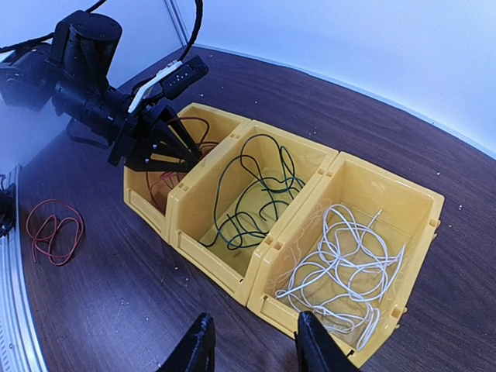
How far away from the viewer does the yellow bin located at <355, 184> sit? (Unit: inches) 10.5
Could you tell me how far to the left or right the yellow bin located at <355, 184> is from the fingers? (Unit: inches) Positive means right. +4.3
